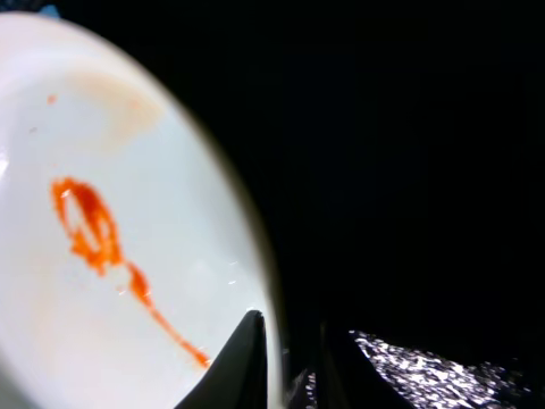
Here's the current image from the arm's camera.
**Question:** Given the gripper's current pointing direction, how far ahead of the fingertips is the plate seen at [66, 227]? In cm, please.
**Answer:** 4.9 centimetres.

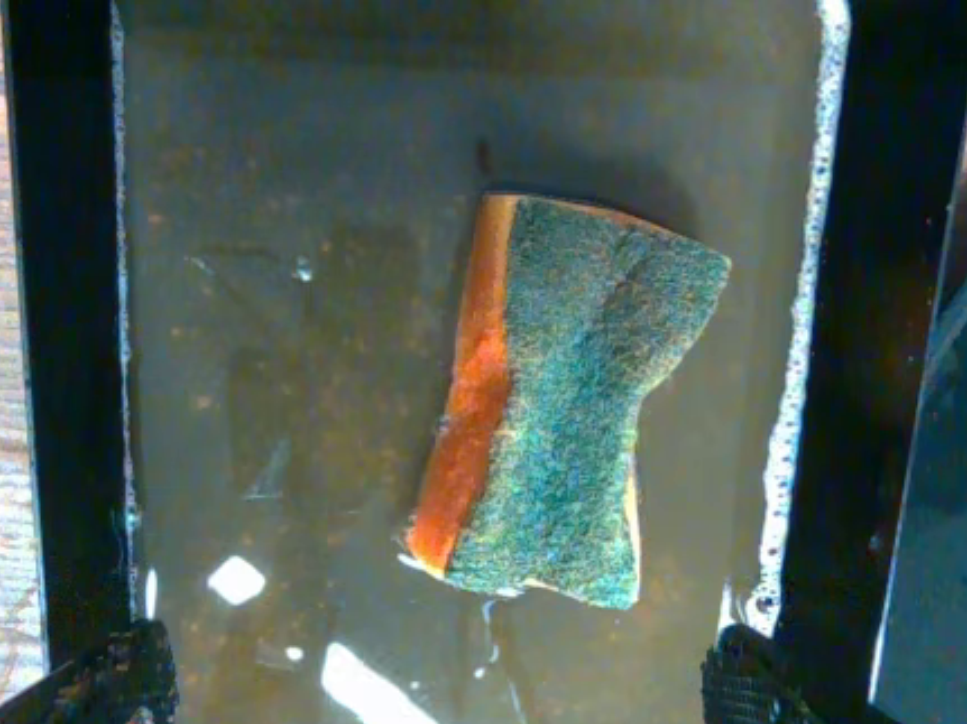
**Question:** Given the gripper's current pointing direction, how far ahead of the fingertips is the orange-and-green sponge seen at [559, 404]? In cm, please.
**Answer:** 7.3 centimetres.

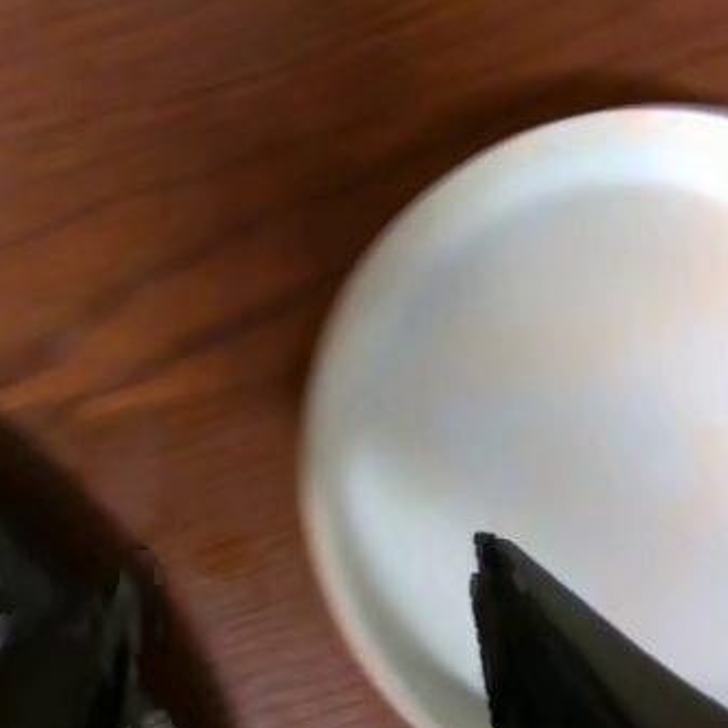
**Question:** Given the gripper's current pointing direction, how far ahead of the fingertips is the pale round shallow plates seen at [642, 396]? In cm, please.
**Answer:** 11.0 centimetres.

